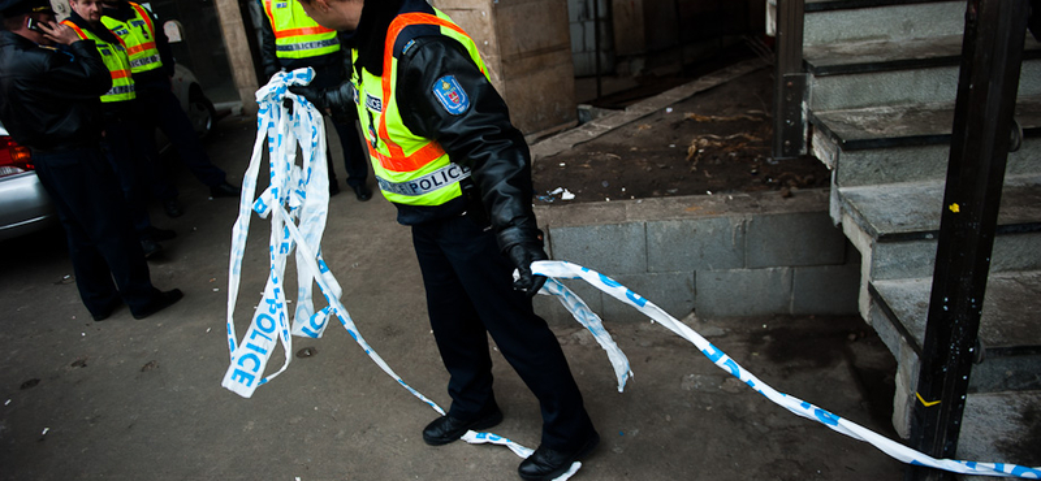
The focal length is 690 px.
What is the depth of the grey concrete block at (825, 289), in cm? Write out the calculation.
Endpoints: (792, 289), (859, 289)
True size ≈ 35.7 cm
Size in pixels = 859 - 792 = 67 px
Distance from the camera = focal length × true size / size in pixels = 690 × 35.7 / 67 = 367.7 cm
